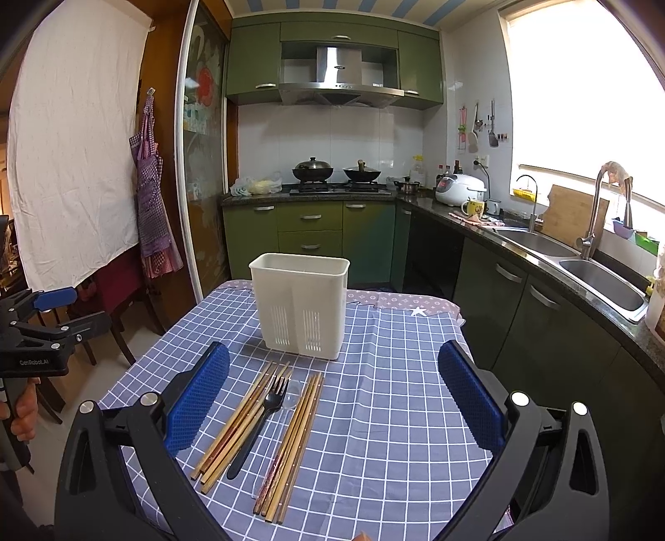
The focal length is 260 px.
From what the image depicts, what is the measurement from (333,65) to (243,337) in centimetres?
206.6

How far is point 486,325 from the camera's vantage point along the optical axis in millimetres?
844

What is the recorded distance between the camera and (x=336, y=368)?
38.8 cm

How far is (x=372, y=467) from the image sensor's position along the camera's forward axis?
23.0 cm

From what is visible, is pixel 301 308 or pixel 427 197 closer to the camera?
pixel 301 308

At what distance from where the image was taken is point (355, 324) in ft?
1.634

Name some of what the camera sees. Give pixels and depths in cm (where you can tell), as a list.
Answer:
- blue checked tablecloth (394, 398): 32.7 cm
- clear plastic spoon (287, 409)
- cream plastic utensil holder (301, 304): 36.7 cm
- sliding glass door (203, 187)
- red chair (112, 299): 99.9 cm
- sink counter (581, 266)

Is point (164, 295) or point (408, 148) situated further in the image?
point (408, 148)

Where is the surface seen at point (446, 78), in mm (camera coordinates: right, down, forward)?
(943, -1594, 1471)

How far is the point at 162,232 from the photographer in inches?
44.36

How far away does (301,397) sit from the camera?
332 millimetres

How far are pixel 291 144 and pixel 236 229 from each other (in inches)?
35.99

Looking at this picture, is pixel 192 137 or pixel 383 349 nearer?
pixel 383 349

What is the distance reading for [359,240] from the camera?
1892mm

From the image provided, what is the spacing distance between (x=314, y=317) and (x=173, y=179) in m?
1.194

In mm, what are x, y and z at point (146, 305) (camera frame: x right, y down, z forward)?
(-1228, 204, 1374)

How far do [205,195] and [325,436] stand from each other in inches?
62.22

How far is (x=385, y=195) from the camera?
5.788 feet
